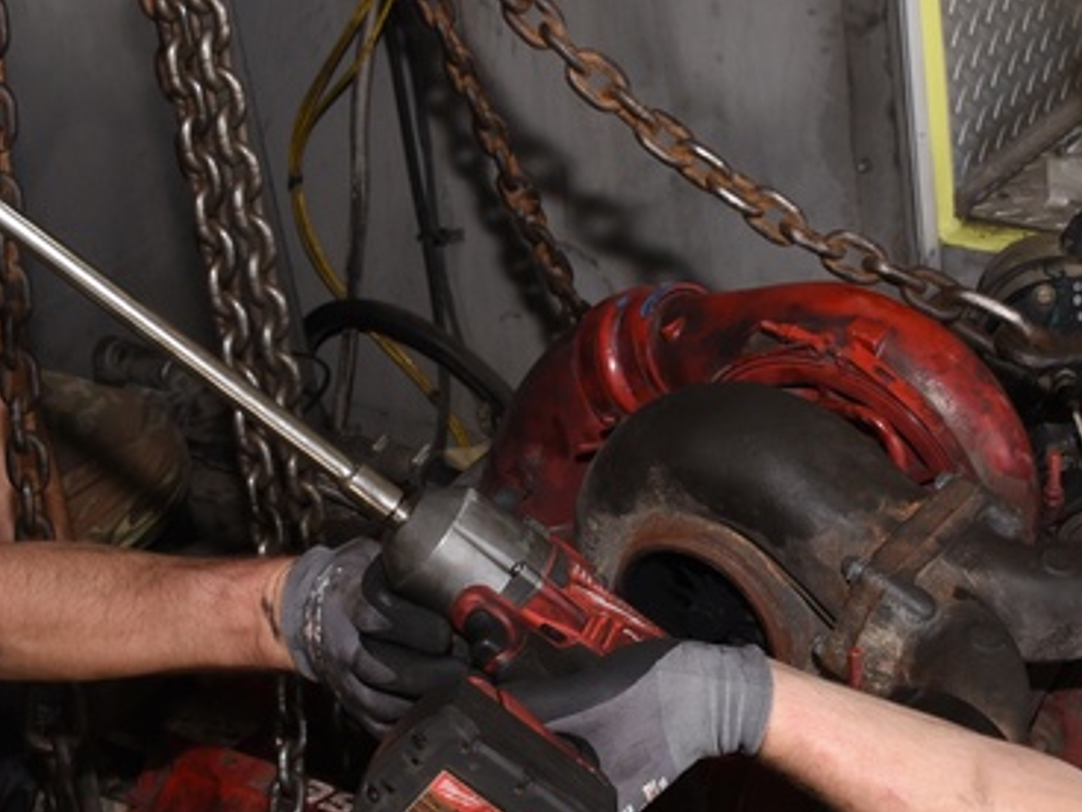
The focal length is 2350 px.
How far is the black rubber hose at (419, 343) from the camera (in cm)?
364.5
